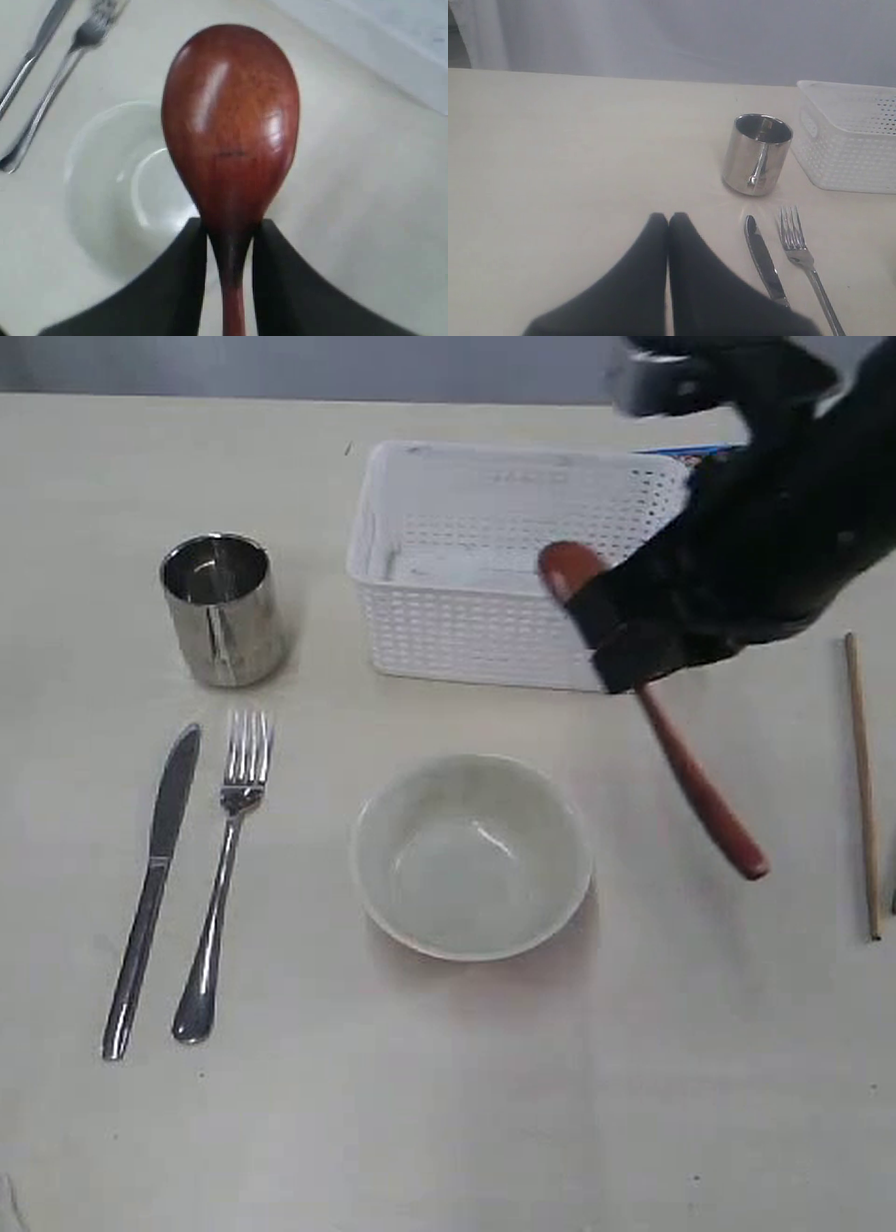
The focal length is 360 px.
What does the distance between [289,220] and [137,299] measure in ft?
0.67

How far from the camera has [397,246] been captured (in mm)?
248

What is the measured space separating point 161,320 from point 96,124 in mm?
206

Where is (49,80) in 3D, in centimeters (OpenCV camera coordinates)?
(-15.1, -7.6, 31.4)

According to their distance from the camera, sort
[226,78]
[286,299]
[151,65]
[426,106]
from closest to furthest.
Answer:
[286,299] → [226,78] → [426,106] → [151,65]

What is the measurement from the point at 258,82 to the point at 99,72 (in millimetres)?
239

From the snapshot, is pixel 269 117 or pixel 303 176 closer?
pixel 269 117

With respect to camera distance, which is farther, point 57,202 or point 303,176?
point 57,202

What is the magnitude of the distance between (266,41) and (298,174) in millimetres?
167

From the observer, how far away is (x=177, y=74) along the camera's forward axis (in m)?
0.11

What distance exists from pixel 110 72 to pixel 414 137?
9.31 inches

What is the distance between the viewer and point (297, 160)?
26.3 cm

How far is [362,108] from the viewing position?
0.25 m

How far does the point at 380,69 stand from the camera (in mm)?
242

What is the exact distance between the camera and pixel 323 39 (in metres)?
0.26

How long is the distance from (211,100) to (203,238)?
3.9cm

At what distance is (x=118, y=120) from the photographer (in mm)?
249

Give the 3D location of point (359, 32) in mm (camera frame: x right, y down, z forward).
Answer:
(74, -74, 198)

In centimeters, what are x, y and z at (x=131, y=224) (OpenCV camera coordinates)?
(-7.2, 4.4, 28.3)

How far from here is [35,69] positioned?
0.32m

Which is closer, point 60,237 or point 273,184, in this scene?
point 273,184

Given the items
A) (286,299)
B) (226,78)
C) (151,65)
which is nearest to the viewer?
(286,299)

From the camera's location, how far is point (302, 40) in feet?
0.86
